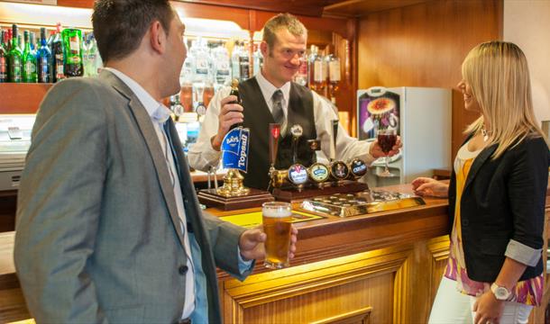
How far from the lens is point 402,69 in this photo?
18.3 feet

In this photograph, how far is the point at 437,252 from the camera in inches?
96.7

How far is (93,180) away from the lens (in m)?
1.04

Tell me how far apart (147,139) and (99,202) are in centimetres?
18

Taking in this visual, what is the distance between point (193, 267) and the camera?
4.37 ft

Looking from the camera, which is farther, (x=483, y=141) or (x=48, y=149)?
(x=483, y=141)

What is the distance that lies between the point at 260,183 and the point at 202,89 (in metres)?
1.84

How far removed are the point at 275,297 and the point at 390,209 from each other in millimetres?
567

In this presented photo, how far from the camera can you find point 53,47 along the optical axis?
3936 millimetres

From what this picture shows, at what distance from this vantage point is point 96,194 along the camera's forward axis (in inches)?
41.3

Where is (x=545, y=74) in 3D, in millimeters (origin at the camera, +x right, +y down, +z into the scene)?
(2175, -706, 4461)

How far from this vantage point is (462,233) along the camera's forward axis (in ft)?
6.68

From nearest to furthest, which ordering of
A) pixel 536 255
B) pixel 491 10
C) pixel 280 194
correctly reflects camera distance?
pixel 536 255 < pixel 280 194 < pixel 491 10

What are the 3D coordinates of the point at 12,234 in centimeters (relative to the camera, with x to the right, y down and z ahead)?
(-89, 25, 188)

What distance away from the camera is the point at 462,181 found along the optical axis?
207cm

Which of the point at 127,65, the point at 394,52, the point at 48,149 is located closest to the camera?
the point at 48,149

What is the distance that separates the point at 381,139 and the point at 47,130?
1.67 m

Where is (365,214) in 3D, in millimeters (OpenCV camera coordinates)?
(339, 197, 2076)

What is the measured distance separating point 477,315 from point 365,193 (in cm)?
73

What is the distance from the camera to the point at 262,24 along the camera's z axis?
483cm

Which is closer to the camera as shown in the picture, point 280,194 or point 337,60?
point 280,194

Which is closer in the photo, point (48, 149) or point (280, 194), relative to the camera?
point (48, 149)

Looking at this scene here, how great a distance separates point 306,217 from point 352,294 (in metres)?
0.46
